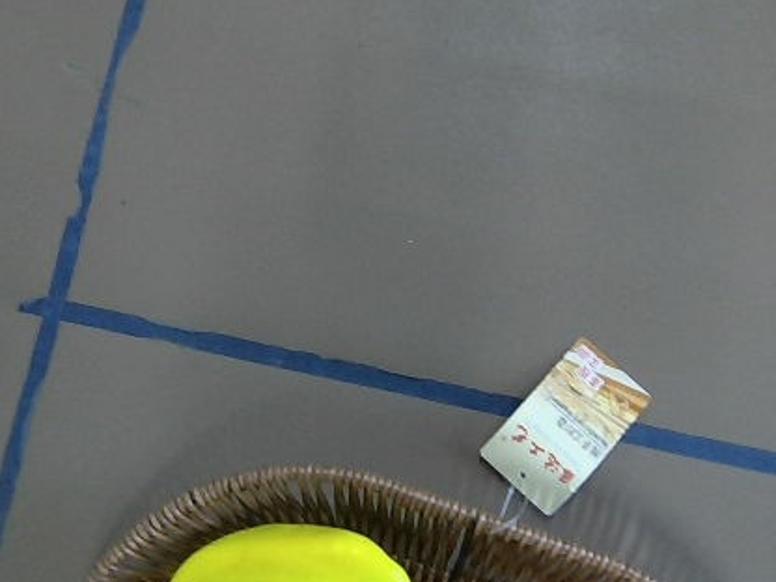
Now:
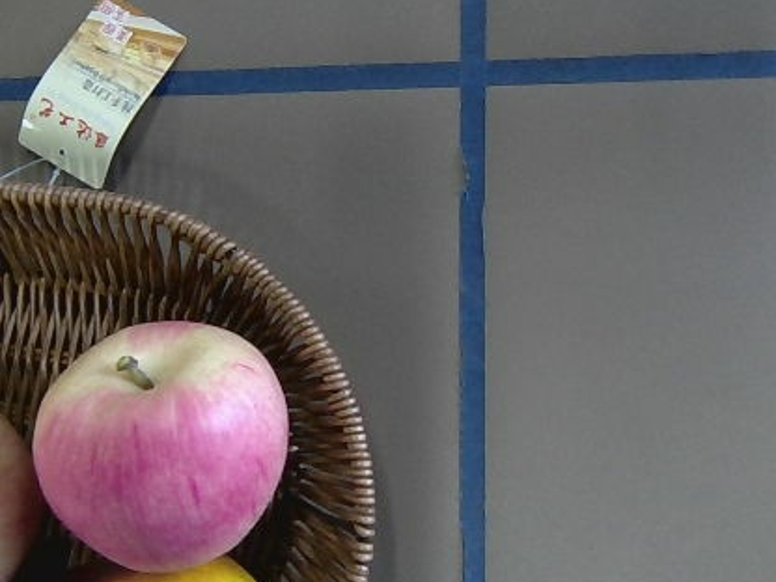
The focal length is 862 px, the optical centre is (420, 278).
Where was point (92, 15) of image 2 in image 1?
[569, 356]
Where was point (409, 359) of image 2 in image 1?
out of view
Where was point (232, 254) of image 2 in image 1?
out of view
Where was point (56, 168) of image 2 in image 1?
[511, 487]
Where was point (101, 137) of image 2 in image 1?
[567, 473]
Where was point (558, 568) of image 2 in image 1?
out of view
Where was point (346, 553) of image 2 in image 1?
out of view
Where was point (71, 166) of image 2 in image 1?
[528, 489]
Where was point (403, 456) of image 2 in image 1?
out of view
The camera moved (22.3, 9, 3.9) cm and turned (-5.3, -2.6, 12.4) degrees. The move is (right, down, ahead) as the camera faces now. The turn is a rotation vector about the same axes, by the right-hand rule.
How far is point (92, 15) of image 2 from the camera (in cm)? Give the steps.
In image 1: (569, 356)
Lens distortion: small
With the camera's turn undone = (569, 356) rotated by (5.3, 2.6, -12.4) degrees = (614, 239)
Shift in x = 614 - 92 = 522 px
Pixels from centre = 614 - 420 = 194 px
Depth = (focal length · move right - pixels from centre · move ahead) / shift = (862 · 22.3 - 194 · 3.9) / 522 = (19222.6 - 756.6) / 522 = 18466 / 522 = 35.4 cm
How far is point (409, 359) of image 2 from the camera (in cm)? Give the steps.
In image 1: out of view, so can't triangulate
Depth by eye ≈ 34.2 cm
